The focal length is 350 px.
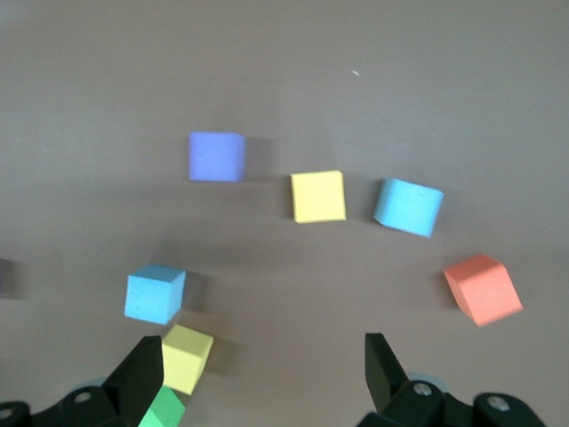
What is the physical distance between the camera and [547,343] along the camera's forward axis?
0.499 m

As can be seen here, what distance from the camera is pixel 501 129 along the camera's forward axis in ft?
1.511

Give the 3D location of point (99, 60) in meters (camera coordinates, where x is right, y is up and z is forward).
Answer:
(-0.265, 0.219, 0.482)

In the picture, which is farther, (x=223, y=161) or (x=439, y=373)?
(x=439, y=373)

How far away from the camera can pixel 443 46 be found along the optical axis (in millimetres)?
450

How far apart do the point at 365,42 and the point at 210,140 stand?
245 millimetres

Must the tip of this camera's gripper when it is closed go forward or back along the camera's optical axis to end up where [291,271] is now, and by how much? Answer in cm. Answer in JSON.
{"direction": "forward", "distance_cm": 34.4}

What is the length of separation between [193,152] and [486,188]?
0.398m

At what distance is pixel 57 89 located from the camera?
1.613ft

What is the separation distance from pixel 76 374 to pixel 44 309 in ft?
0.392

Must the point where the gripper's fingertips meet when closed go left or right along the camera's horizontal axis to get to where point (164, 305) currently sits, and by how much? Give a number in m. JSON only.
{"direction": "left", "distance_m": 0.154}

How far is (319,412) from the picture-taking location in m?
0.538

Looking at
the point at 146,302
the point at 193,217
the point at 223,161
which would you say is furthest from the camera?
the point at 193,217

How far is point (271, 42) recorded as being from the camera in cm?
46.4

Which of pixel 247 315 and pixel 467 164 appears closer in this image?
pixel 467 164

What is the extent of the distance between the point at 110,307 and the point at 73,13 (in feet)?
1.407

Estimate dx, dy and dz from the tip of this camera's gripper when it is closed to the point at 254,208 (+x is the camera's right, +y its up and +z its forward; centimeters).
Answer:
(-3.5, 6.9, 33.4)

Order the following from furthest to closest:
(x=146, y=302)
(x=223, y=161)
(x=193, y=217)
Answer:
1. (x=193, y=217)
2. (x=146, y=302)
3. (x=223, y=161)

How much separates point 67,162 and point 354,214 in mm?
429

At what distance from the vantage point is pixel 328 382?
52.9 centimetres

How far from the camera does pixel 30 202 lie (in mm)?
516

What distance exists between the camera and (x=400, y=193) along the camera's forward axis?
0.426 meters

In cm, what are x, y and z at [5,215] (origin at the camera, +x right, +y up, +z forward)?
(-43.0, -0.1, 52.1)

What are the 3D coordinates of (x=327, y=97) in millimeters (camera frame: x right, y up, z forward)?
(56, 161, 470)

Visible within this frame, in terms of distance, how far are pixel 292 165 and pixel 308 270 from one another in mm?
154

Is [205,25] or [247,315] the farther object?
[247,315]

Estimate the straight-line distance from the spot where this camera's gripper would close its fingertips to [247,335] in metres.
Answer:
0.387
